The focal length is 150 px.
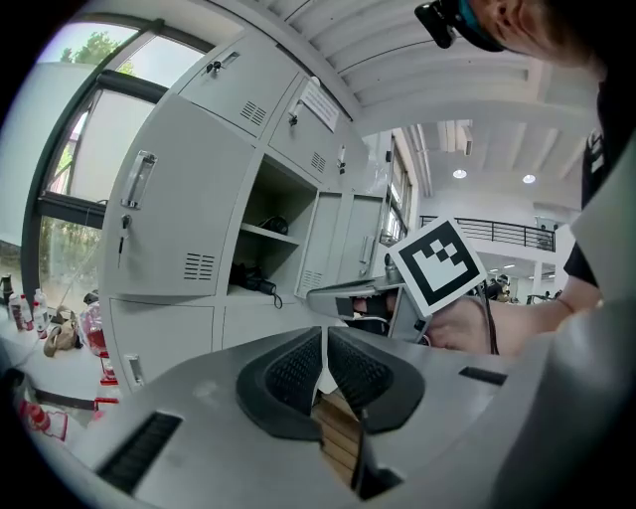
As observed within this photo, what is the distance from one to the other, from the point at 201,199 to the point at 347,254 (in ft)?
1.47

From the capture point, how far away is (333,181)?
24.23 inches

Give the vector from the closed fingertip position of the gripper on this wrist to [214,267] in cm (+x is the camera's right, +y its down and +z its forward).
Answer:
(-27.2, -1.8, 21.8)

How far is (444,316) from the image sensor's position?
11.8cm

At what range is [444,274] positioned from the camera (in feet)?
0.32

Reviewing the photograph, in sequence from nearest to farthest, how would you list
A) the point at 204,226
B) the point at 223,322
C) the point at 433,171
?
the point at 204,226 < the point at 223,322 < the point at 433,171

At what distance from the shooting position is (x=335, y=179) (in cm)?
62.5

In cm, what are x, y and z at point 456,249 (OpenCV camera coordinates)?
(11.0, -0.4, 9.7)

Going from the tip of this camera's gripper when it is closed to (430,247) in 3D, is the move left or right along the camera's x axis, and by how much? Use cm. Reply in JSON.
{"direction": "right", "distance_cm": 8.2}

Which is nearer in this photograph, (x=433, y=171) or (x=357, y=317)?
(x=357, y=317)

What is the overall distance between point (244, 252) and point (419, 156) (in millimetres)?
6269

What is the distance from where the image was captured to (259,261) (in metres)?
0.80

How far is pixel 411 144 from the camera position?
3.71 meters

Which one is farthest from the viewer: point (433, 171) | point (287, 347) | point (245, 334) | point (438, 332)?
point (433, 171)

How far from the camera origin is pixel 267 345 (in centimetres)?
7.4

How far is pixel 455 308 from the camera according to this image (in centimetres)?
11.4

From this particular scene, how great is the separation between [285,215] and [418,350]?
2.378ft

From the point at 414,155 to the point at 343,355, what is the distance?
20.160ft

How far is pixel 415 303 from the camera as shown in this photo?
10.6 cm

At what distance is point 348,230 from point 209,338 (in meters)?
0.55

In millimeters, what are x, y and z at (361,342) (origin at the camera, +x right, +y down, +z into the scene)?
(24, 52, 79)

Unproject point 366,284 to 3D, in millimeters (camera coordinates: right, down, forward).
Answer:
(52, 35, 165)

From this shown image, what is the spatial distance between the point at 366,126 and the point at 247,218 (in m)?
1.69

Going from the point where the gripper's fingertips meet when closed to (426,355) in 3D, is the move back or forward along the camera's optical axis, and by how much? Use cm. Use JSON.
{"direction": "back", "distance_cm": 5.3}

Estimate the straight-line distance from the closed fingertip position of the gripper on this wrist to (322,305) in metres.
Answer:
0.06

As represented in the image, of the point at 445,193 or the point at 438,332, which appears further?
the point at 445,193
